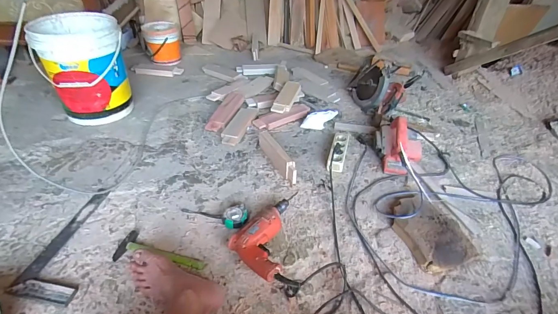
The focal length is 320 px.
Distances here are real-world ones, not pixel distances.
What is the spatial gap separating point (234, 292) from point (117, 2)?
1.73 meters

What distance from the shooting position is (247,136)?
1.28m

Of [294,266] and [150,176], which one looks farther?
[150,176]

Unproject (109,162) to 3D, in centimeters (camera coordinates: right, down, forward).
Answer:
(-59.9, 1.9, 112.8)

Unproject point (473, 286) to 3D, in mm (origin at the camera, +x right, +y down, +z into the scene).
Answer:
(489, 325, 799)

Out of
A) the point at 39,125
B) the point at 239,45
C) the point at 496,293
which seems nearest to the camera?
the point at 496,293

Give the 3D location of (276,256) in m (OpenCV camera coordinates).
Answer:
(-0.005, 0.262, 0.842)

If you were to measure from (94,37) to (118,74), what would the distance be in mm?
167

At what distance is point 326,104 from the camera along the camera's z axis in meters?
1.50

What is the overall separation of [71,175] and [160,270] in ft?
1.91

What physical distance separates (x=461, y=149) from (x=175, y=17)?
1.88 m

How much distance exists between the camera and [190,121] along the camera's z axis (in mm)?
1362

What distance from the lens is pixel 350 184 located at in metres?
1.06

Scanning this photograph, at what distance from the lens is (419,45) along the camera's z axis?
217.5 centimetres

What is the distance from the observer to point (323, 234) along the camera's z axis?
2.994ft

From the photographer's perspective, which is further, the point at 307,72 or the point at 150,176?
the point at 307,72

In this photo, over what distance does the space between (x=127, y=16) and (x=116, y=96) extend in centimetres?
82.1

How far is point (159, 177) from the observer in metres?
1.07

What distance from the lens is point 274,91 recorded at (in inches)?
59.55

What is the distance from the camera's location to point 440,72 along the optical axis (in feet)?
5.92

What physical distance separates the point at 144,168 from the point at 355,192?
72.2 centimetres

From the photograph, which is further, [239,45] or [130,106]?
[239,45]

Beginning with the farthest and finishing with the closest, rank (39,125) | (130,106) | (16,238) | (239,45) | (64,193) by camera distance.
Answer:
(239,45) > (130,106) > (39,125) > (64,193) > (16,238)
